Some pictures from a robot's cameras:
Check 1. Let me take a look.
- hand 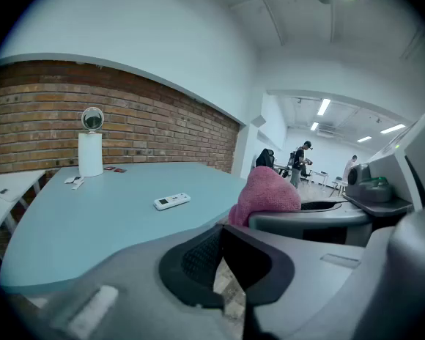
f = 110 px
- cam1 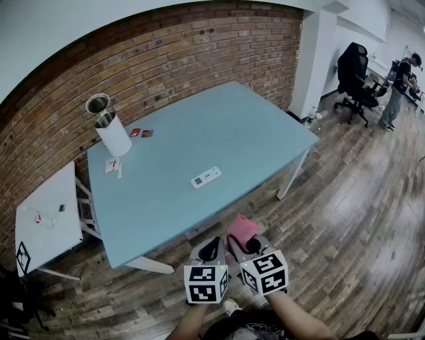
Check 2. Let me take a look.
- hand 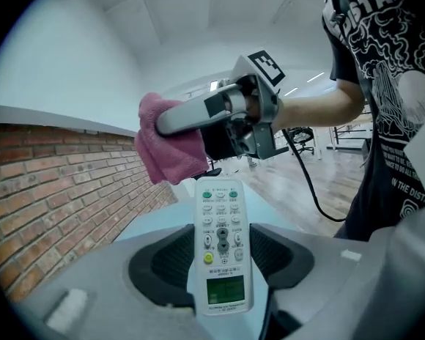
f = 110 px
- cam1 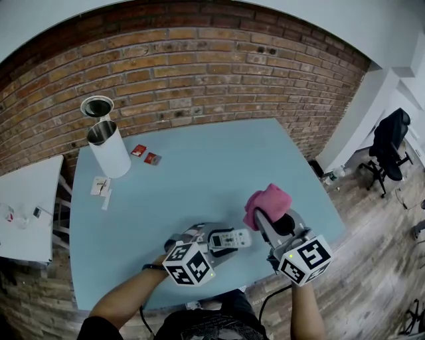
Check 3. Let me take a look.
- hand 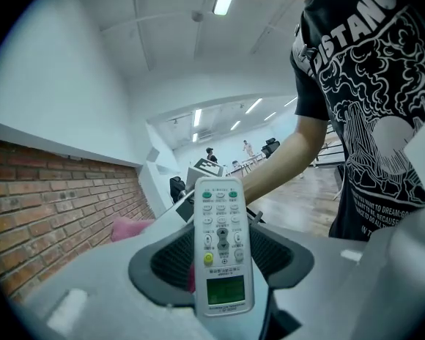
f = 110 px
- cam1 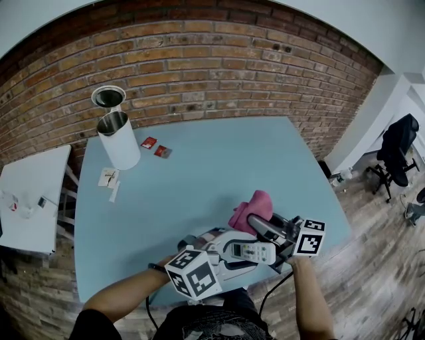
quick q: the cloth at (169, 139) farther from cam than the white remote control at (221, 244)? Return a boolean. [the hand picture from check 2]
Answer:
true
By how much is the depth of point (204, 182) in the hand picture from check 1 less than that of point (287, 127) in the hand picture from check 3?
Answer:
283.7 centimetres
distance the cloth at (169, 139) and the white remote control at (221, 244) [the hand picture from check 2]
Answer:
11.3 centimetres
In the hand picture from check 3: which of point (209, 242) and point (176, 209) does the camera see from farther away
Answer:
point (176, 209)
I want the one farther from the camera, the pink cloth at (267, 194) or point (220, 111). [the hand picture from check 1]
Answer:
point (220, 111)
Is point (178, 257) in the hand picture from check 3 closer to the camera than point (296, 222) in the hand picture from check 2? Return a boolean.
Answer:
true
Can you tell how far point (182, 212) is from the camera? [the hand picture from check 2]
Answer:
54.3 centimetres
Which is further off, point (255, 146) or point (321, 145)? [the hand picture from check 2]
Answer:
point (321, 145)
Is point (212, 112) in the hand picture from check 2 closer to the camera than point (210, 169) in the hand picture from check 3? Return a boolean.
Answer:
true
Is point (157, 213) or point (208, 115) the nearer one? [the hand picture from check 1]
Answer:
point (157, 213)
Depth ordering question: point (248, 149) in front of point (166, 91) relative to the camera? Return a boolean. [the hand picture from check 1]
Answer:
false
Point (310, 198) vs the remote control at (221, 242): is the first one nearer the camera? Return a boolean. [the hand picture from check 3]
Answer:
false
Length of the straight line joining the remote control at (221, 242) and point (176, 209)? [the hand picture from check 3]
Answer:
6.3 centimetres
